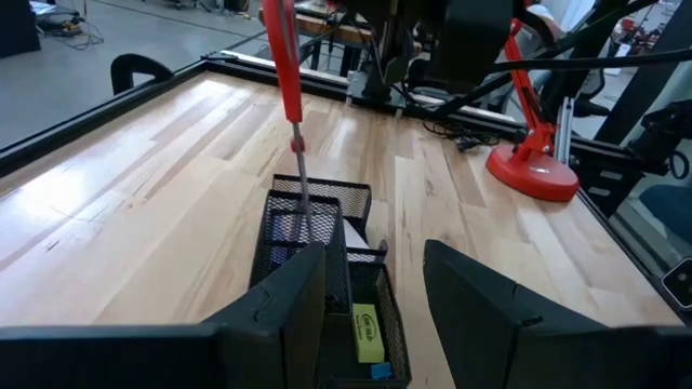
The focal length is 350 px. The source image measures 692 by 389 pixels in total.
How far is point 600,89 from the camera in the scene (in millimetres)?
3083

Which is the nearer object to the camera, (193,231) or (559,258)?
(193,231)

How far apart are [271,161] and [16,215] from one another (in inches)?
10.48

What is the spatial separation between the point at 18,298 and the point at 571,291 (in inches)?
19.72

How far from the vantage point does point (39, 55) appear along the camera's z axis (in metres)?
2.784

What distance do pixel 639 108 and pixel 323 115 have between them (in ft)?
9.791

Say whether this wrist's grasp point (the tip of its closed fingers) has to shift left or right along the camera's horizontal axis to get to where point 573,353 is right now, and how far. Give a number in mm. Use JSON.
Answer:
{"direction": "right", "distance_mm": 20}

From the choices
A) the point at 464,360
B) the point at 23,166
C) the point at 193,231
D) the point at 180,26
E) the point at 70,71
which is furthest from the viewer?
the point at 180,26

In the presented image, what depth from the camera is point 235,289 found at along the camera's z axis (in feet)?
0.972

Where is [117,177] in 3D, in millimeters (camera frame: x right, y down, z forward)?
(-257, -22, 386)

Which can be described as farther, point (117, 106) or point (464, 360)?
point (117, 106)

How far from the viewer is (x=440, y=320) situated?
93 millimetres

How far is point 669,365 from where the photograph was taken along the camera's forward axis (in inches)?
1.43

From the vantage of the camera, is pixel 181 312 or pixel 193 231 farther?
pixel 193 231

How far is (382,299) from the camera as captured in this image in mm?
302

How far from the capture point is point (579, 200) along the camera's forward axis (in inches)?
22.43

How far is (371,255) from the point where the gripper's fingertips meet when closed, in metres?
0.206

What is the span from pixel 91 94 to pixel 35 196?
2.675 metres

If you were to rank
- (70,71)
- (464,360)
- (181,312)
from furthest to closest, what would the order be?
(70,71) → (181,312) → (464,360)

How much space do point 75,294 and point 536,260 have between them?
457mm

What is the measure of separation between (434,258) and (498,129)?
73.4 cm

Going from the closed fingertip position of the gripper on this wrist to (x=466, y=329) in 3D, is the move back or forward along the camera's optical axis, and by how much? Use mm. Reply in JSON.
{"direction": "back", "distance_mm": 32}

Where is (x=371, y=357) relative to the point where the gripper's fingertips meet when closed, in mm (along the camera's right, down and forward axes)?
(8, 104, 159)

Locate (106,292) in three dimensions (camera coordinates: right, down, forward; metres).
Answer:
(-0.188, 0.074, 0.270)

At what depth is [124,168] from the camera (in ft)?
1.326

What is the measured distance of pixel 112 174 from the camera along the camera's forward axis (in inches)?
15.38

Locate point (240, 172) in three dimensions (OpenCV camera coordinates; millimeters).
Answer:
(-137, -32, 446)
